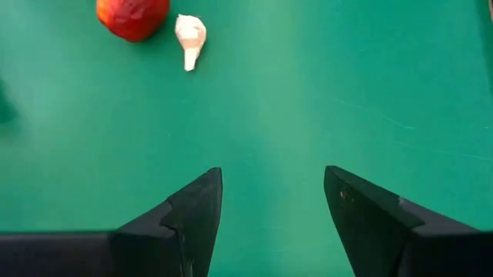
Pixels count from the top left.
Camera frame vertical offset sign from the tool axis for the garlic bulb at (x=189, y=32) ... up
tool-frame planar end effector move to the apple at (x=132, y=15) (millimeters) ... left by 146, then up by 89
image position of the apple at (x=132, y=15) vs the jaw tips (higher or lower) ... higher
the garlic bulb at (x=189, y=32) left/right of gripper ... left
